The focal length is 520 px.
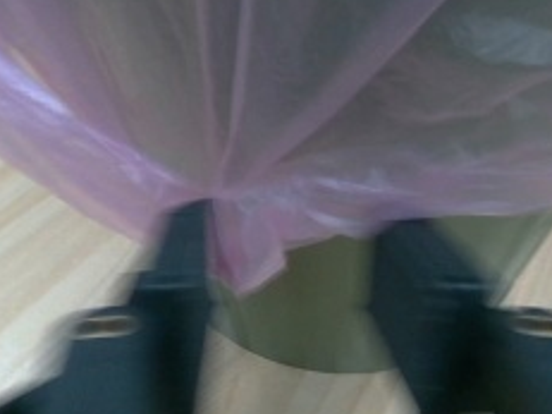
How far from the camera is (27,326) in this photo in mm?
216

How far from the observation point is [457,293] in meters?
0.076

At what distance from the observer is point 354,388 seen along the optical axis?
7.60 inches

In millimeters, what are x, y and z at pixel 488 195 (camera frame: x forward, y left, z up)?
(98, -39, 2)

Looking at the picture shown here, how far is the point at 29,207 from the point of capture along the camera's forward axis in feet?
0.885

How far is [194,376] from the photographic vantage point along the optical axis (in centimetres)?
7.9

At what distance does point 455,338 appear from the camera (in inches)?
3.06

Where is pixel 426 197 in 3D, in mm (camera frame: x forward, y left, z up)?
(96, -27, 2)

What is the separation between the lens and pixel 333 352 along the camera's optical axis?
0.609 feet

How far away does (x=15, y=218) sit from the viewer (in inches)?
10.41

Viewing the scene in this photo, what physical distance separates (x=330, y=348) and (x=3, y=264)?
0.538 ft

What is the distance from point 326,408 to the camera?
0.618 feet

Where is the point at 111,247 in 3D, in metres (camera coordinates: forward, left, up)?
(0.247, 0.080, -0.020)
